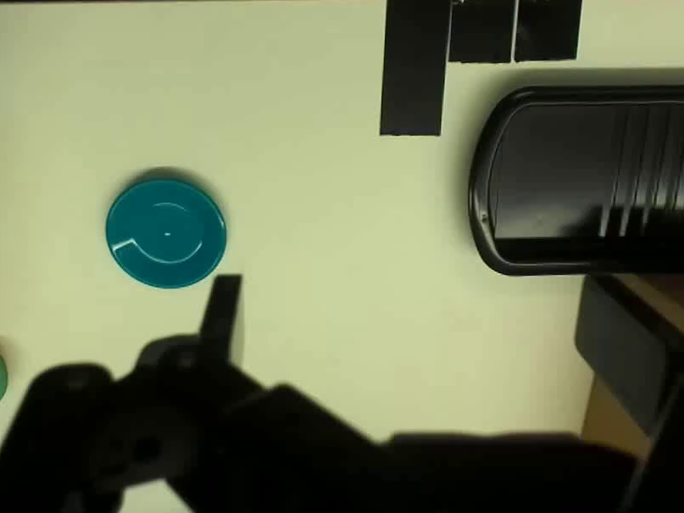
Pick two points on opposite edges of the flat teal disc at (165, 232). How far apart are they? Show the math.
Physical size ≈ 9.9 cm
Edges: (126, 272), (207, 190)
Apparent size = sqrt((207 - 126)^2 + (272 - 190)^2) = 115 px
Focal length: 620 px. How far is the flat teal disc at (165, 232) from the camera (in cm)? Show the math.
Distance = focal length * physical size / apparent size = 620 * 9.9 / 115 = 53.4 cm
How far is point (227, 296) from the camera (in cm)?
14.4
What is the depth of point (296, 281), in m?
0.542
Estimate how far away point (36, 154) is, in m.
0.506
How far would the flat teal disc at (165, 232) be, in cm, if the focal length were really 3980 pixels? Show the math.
Distance = focal length * physical size / apparent size = 3980 * 9.9 / 115 = 342.6 cm
